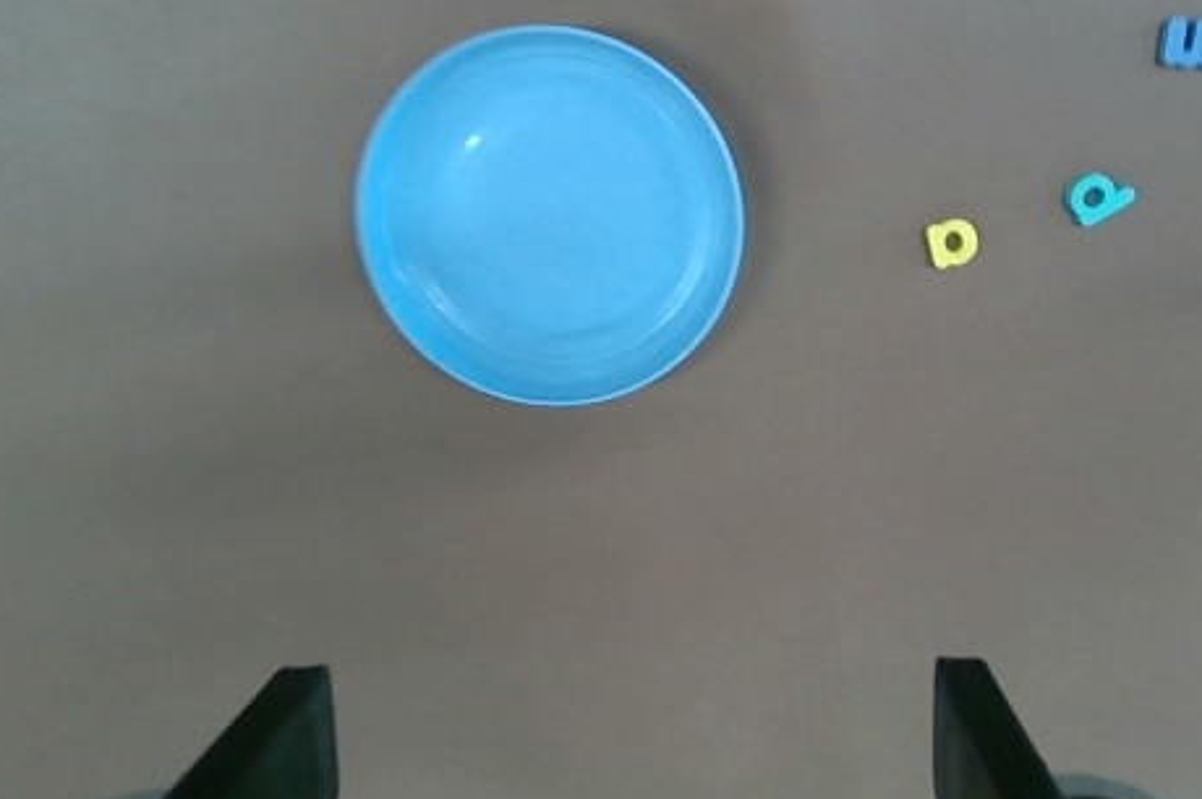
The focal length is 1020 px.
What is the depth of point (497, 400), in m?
0.57
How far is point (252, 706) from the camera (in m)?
0.13
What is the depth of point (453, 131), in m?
0.53
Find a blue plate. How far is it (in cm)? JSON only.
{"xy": [552, 223], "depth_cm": 53.9}
